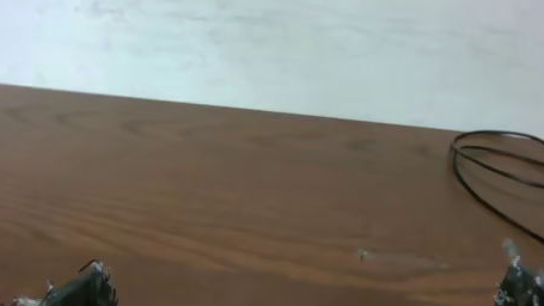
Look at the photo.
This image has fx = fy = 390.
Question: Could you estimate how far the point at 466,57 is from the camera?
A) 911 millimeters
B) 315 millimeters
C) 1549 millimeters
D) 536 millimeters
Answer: D

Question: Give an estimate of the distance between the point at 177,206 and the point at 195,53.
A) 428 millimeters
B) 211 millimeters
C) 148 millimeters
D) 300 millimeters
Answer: D

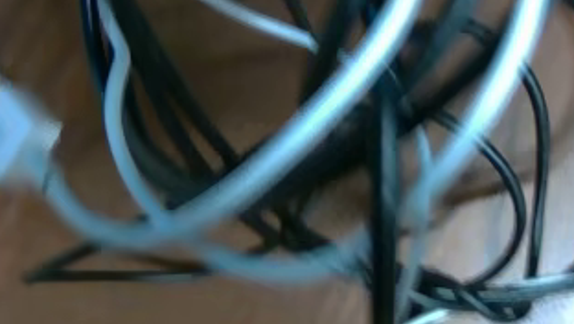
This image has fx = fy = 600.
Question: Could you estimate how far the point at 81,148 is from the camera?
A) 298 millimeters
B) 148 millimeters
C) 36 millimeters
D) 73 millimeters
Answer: A

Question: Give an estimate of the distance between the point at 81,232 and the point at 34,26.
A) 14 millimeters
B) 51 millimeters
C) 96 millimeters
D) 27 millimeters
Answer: C

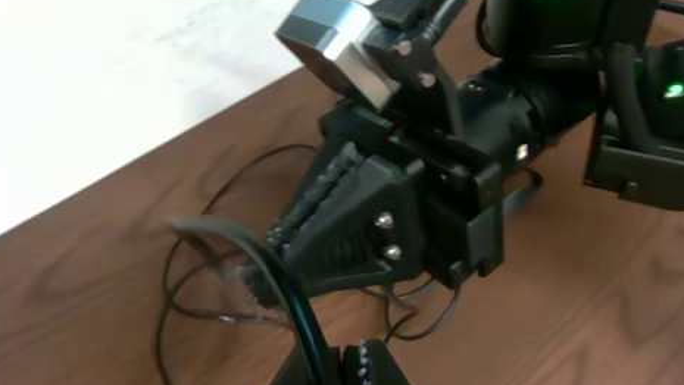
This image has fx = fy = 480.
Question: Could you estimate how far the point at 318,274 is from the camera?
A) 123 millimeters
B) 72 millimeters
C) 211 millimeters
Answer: C

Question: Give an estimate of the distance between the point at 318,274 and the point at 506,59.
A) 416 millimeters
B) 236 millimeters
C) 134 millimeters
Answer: C

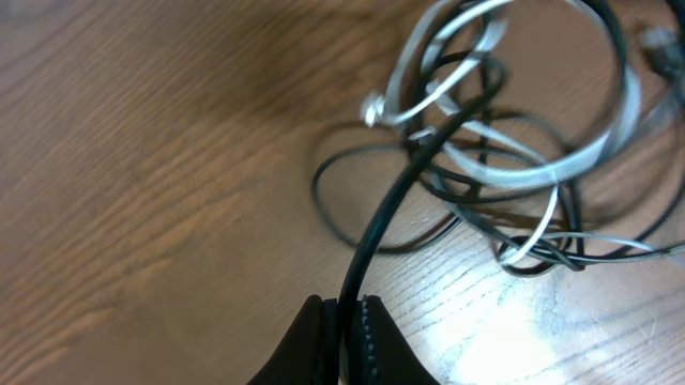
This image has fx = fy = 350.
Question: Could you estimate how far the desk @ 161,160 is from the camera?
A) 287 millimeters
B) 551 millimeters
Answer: A

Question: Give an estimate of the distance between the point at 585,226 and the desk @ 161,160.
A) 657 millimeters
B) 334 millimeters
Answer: B

